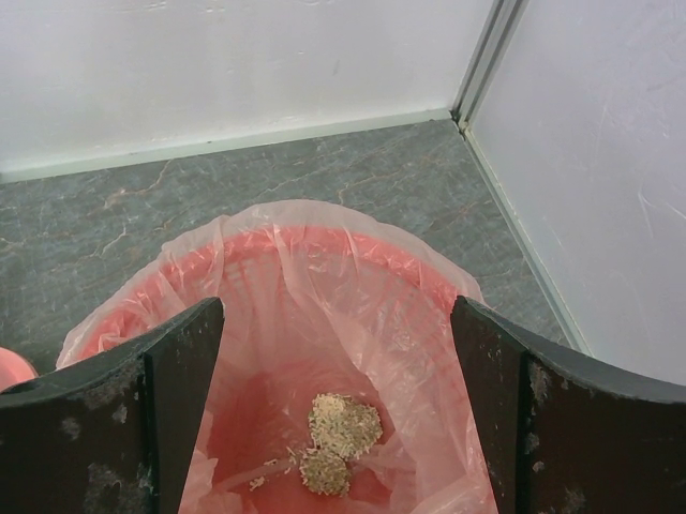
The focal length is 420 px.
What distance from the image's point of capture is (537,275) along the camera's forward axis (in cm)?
53.4

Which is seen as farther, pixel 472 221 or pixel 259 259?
pixel 472 221

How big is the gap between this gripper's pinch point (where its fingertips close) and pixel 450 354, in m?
0.137

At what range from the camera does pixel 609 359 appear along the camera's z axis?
1.622 feet

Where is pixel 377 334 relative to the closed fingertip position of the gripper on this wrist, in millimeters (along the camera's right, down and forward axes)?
(28, 35, 142)

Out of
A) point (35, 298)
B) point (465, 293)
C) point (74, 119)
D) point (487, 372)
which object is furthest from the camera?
point (74, 119)

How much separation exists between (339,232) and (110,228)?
0.370m

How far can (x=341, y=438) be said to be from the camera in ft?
1.312

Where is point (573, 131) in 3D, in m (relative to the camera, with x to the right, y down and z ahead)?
(0.270, -0.146, 0.480)

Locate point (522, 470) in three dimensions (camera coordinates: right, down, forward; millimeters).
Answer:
(41, 49, 95)

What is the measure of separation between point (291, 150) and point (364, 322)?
14.55 inches

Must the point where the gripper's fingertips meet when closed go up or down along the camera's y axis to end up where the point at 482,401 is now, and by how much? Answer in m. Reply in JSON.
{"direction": "down", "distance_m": 0.023}

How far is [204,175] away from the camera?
55.8 cm

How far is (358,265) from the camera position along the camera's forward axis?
266 mm

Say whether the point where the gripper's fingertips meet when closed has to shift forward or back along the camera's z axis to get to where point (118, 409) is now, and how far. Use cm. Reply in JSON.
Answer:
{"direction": "back", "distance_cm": 6.8}

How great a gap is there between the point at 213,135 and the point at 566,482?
60.0 centimetres

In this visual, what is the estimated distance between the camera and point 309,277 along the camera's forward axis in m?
0.267

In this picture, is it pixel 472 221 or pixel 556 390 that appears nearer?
pixel 556 390

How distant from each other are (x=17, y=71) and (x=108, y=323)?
0.395m

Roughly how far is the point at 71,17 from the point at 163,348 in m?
0.475

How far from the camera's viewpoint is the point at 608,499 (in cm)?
6.8

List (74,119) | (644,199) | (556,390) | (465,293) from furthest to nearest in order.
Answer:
(74,119) → (644,199) → (465,293) → (556,390)

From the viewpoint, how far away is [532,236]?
0.588m

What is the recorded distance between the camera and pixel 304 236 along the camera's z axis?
265 mm

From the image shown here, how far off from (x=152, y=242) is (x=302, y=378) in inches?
9.94

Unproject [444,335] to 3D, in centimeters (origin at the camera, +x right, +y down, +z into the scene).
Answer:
(6.4, 4.9, 26.0)

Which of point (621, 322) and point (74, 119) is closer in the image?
point (621, 322)
